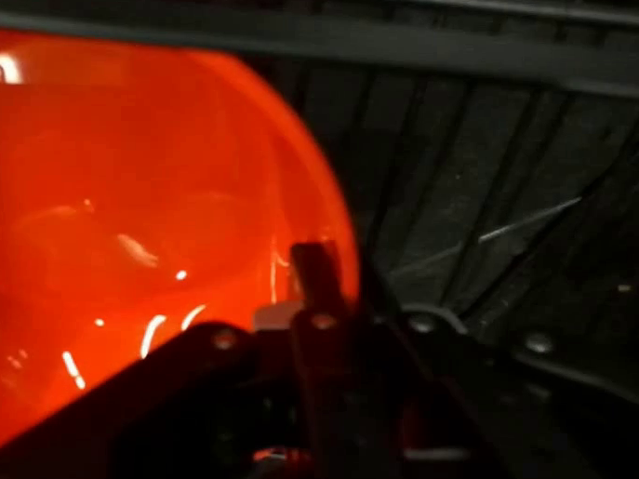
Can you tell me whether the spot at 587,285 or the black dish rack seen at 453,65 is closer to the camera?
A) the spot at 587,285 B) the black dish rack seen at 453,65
B) the black dish rack seen at 453,65
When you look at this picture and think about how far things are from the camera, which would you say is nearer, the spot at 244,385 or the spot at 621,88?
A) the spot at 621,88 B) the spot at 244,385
A) the spot at 621,88
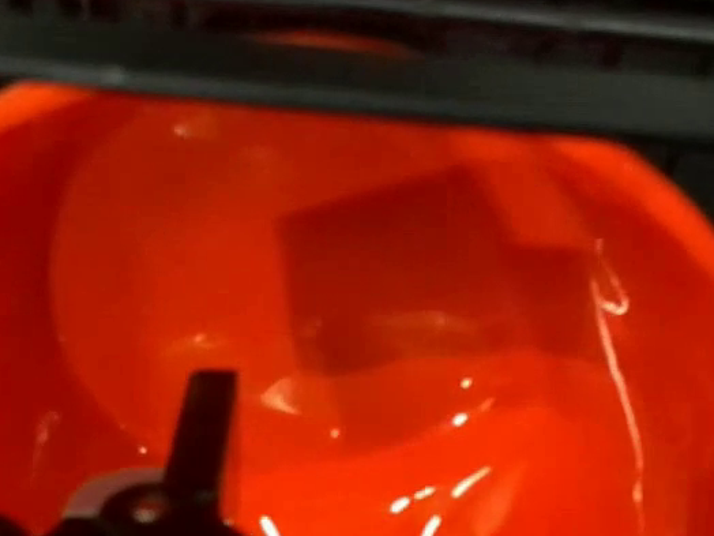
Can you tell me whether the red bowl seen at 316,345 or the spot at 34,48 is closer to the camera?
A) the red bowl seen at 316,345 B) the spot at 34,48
B) the spot at 34,48
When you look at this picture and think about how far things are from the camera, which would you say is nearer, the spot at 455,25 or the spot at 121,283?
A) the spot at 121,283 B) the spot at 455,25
B) the spot at 455,25
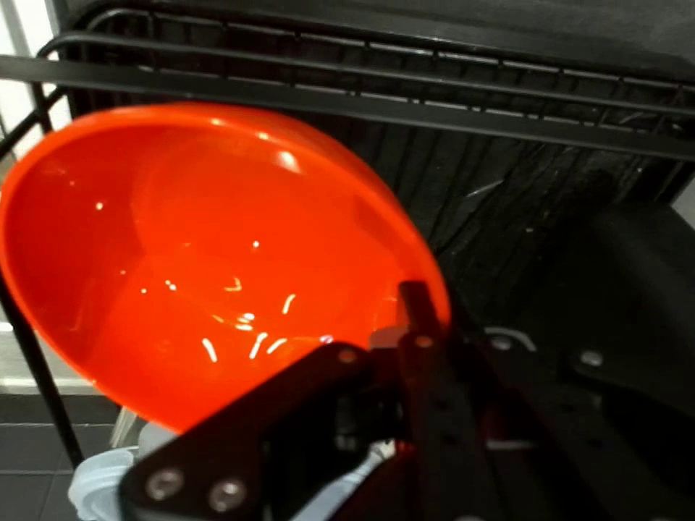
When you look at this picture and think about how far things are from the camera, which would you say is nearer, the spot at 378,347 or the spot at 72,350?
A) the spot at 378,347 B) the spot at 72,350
A) the spot at 378,347
